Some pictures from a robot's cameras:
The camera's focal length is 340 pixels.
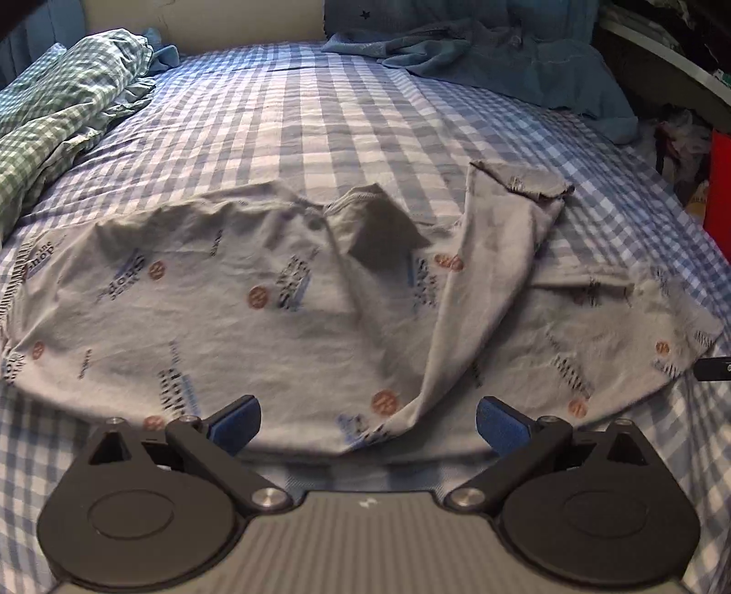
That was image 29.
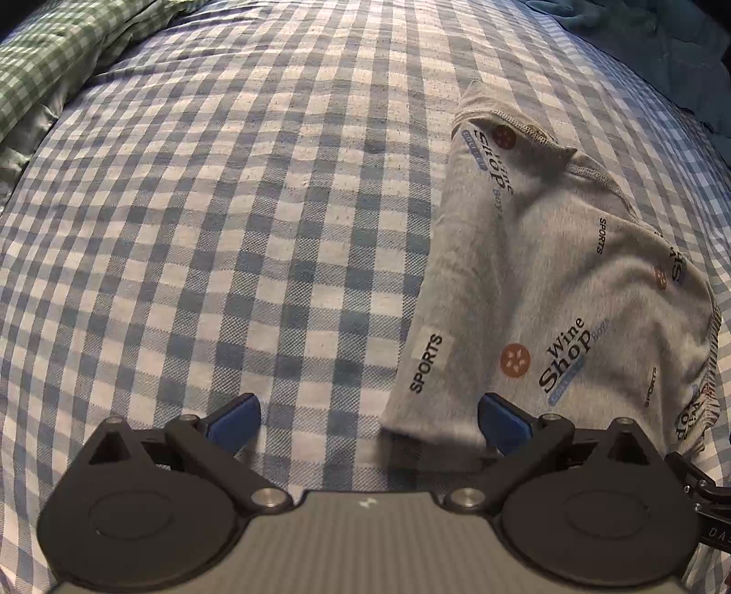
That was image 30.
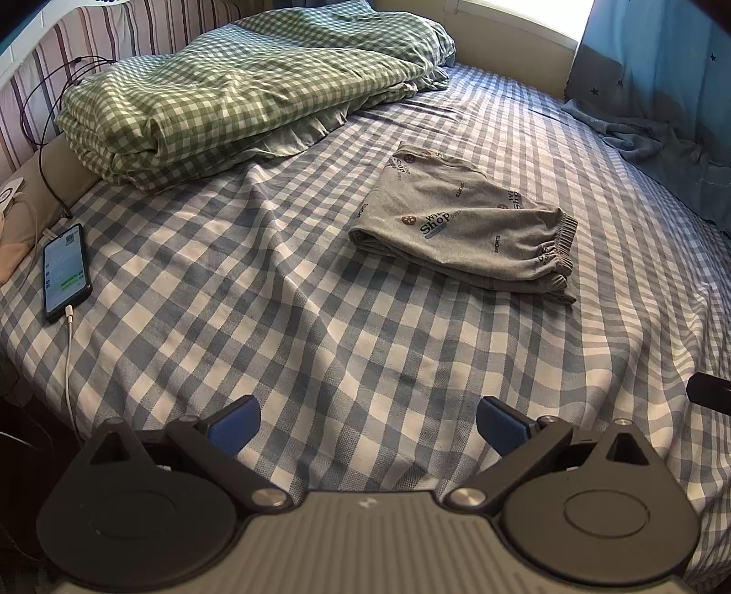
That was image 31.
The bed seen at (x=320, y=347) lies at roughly 273 millimetres from the camera.
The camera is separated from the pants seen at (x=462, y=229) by 378 millimetres.
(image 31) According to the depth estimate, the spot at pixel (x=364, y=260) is 366 millimetres from the camera.
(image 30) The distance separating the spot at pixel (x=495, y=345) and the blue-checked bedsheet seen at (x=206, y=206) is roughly 183 millimetres.
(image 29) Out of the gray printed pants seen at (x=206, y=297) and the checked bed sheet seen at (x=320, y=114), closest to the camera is the gray printed pants.
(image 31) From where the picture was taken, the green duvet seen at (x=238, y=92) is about 396 millimetres away.
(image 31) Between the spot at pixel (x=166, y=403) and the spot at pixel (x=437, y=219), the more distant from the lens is the spot at pixel (x=437, y=219).
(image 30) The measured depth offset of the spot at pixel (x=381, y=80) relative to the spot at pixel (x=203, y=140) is 37 millimetres.
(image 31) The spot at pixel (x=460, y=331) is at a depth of 318 millimetres.
